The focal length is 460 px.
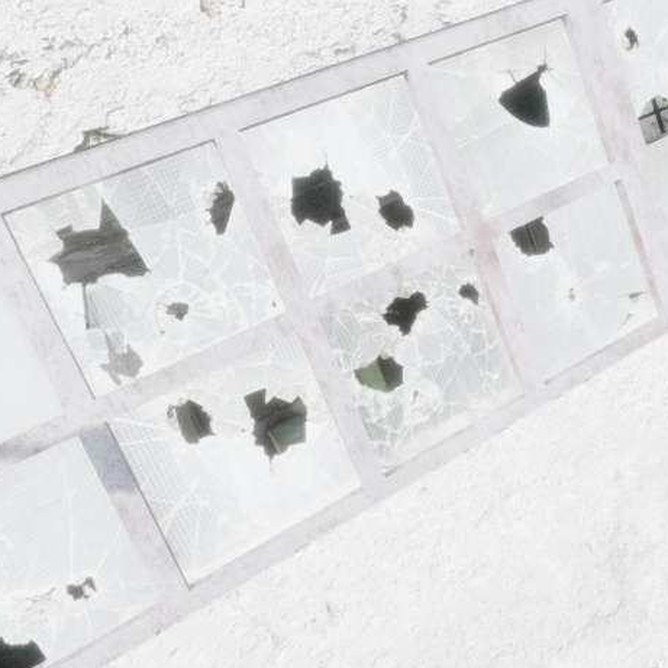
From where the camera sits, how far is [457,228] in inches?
123

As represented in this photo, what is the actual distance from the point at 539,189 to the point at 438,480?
1019 cm

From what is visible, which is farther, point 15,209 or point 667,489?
point 667,489

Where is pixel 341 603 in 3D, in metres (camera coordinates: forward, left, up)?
(2.83, -0.03, -1.61)

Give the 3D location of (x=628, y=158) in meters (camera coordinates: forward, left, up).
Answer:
(3.47, -2.07, 1.25)

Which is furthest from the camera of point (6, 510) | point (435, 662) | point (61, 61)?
point (6, 510)

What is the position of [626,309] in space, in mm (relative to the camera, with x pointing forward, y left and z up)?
(10299, -6061, 533)

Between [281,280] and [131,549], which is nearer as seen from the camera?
[281,280]

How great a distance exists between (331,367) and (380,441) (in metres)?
7.43

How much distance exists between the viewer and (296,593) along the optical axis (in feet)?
8.97

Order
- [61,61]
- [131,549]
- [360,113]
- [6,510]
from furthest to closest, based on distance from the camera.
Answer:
1. [360,113]
2. [131,549]
3. [6,510]
4. [61,61]

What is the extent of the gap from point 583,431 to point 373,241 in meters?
13.8

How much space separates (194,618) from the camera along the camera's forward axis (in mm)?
2541

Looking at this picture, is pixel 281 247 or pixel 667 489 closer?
pixel 281 247

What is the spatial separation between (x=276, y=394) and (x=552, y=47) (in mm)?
13473

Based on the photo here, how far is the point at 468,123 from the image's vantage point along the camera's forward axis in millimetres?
23780

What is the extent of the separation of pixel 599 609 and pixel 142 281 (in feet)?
62.2

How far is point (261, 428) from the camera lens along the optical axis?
9.29 m

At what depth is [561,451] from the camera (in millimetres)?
3335

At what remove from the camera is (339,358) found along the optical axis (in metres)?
9.78

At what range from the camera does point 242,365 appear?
29.7ft

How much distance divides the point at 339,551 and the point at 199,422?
6087mm

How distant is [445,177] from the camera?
3005mm
